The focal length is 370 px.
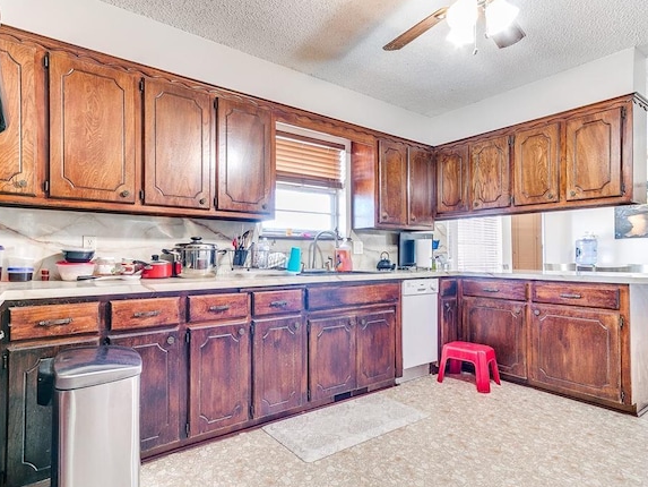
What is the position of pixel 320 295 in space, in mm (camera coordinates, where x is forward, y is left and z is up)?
(2568, 25, -354)

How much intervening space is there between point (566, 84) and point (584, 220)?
11.1 feet

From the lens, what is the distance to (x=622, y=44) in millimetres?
2834

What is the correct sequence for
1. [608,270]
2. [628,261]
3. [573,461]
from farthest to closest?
1. [628,261]
2. [608,270]
3. [573,461]

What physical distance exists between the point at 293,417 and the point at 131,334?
3.89 feet

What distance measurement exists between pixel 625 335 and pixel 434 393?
4.38 feet

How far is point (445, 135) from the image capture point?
164 inches

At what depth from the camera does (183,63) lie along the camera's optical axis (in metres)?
2.61

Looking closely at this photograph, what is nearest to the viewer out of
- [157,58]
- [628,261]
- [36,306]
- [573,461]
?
[36,306]

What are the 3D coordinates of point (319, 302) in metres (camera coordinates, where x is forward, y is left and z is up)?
(2.56, 0.03, -0.41)

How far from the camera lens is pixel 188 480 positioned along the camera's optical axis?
1767mm

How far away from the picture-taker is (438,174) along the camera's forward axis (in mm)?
4103

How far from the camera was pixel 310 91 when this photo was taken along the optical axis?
10.8 ft

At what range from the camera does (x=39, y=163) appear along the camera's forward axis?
6.39 feet

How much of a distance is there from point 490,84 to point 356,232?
183 centimetres

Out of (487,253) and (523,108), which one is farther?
(487,253)

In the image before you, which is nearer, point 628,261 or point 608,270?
point 608,270

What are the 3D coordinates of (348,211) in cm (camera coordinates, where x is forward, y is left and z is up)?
(368, -24, 32)

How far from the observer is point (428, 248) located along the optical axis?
387cm

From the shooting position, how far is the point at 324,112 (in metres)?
3.37

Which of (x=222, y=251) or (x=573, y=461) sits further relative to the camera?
(x=222, y=251)

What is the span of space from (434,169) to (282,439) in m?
3.13

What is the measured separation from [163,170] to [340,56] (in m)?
1.67
